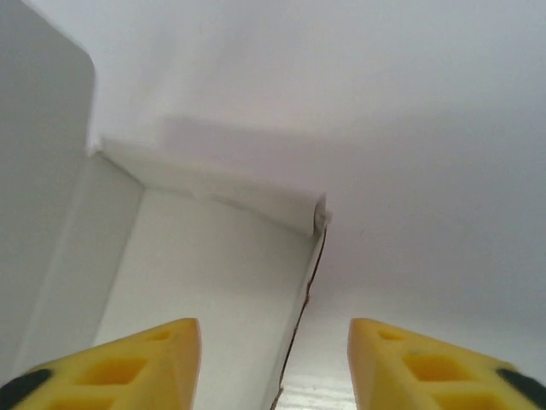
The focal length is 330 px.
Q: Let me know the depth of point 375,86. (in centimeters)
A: 15.8
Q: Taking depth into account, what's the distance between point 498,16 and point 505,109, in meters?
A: 0.045
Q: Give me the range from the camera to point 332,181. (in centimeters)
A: 15.6
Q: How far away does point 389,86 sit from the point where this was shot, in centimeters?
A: 15.7
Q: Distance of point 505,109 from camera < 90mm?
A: No.
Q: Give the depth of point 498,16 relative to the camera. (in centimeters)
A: 15.1
